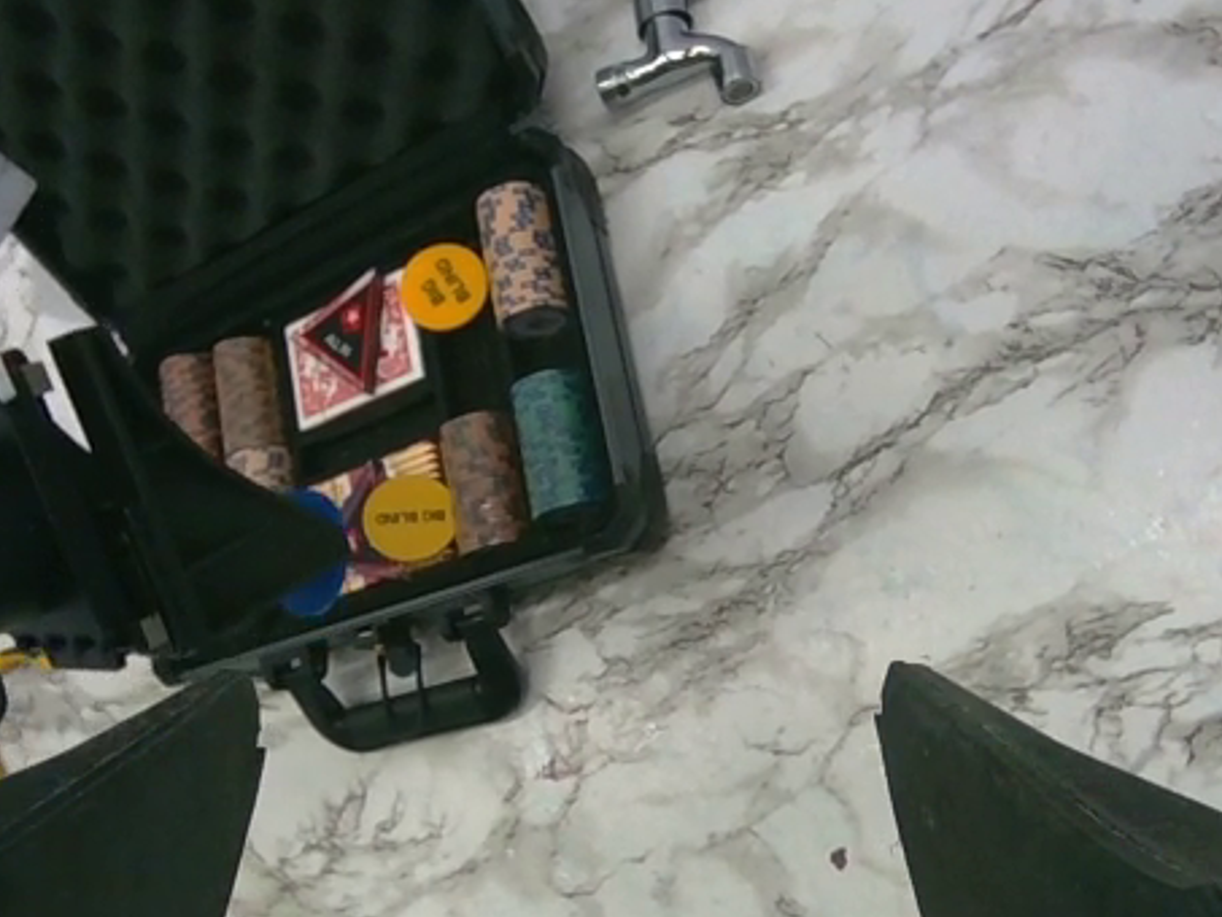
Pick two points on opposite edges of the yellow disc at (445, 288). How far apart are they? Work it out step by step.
True size ≈ 4.8 cm
Edges: (445, 244), (445, 330)
Size in the image = 330 - 244 = 86 px
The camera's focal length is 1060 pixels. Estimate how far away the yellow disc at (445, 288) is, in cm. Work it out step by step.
Depth = focal length * true size / size in the image = 1060 * 4.8 / 86 = 59.2 cm
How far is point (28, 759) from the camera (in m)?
0.740
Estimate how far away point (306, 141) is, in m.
0.562
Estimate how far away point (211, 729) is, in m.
0.130
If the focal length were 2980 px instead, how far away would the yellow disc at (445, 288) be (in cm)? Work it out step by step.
Depth = focal length * true size / size in the image = 2980 * 4.8 / 86 = 166.3 cm
